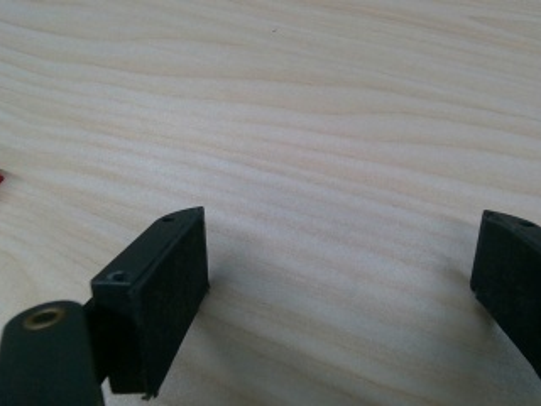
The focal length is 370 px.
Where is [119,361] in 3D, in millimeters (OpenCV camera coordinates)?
(-26, 27, 65)

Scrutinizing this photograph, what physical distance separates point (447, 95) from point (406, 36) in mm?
36

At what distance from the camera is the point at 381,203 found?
0.373ft

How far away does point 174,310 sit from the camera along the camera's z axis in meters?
0.07

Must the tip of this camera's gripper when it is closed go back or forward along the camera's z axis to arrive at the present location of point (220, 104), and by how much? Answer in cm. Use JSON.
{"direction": "forward", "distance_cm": 2.8}

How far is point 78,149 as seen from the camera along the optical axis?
132 millimetres

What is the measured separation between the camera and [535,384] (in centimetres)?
8.5

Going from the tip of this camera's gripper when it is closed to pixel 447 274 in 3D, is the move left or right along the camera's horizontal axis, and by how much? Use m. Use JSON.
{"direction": "right", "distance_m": 0.032}

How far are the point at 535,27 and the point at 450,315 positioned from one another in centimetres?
13.9

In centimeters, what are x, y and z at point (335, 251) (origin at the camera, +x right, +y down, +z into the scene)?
(1.9, 1.4, 10.7)

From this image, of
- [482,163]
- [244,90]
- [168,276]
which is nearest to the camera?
[168,276]

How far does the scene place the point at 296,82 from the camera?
0.467 ft

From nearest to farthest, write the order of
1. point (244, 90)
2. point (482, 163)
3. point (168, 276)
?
point (168, 276)
point (482, 163)
point (244, 90)

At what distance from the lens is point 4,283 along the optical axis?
11.0 cm

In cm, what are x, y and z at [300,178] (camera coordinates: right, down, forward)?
(1.0, -0.8, 12.0)

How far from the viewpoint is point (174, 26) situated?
0.536 feet

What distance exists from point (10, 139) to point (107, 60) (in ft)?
0.15

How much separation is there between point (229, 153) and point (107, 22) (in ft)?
0.31

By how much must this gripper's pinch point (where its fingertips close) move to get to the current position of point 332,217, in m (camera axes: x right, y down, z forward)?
(0.000, -0.004, 0.001)

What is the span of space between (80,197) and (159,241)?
62 millimetres

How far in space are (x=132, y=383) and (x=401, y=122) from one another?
0.11 metres

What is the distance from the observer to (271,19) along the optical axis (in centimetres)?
16.2

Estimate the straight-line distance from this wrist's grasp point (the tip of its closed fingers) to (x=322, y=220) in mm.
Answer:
5

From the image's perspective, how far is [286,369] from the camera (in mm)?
92

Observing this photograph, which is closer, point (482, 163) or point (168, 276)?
point (168, 276)
